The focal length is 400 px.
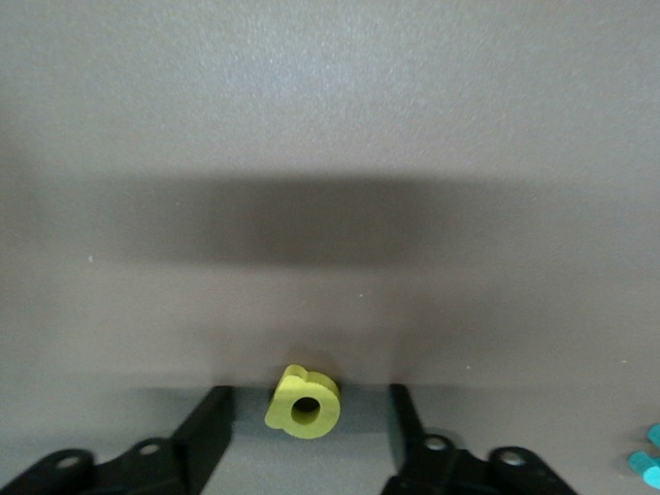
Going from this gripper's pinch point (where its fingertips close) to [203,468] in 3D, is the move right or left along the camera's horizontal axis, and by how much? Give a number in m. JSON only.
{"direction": "left", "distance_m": 0.031}

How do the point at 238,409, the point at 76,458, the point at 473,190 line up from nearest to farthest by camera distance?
the point at 76,458
the point at 473,190
the point at 238,409

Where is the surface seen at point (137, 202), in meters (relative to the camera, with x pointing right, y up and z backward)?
(-0.063, 0.016, -0.127)

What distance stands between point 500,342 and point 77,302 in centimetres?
14.9

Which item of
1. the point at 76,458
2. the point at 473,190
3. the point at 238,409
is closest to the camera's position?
the point at 76,458

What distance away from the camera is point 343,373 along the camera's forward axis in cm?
14.6

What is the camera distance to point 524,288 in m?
0.138

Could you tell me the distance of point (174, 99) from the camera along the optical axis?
0.119 metres

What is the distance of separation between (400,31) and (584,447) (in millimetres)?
168

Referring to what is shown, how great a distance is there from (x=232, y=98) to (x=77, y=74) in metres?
0.045

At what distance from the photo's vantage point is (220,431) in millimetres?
147

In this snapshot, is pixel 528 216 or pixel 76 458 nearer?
pixel 76 458

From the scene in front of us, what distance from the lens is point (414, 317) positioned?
140mm

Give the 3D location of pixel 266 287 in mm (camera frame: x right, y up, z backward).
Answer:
(-23, -12, -136)

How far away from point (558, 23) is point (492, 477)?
5.03 inches

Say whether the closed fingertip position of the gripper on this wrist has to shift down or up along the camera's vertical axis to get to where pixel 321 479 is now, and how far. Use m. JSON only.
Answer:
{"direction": "down", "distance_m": 0.028}

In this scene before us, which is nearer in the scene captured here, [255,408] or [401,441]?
[401,441]

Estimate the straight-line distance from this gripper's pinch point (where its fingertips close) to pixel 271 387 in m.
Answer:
0.025

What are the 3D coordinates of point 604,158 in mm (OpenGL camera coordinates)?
(87, 30, -127)

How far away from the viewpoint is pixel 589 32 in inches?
4.58

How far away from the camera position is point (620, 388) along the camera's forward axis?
151 millimetres

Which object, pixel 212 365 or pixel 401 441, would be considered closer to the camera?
pixel 401 441

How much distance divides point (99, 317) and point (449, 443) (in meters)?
0.121

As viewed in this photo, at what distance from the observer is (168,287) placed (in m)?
0.135

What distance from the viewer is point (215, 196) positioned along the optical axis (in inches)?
5.01

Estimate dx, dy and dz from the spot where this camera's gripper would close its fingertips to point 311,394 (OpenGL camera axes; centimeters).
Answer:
(0.3, 1.1, 2.1)

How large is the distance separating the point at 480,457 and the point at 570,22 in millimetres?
155
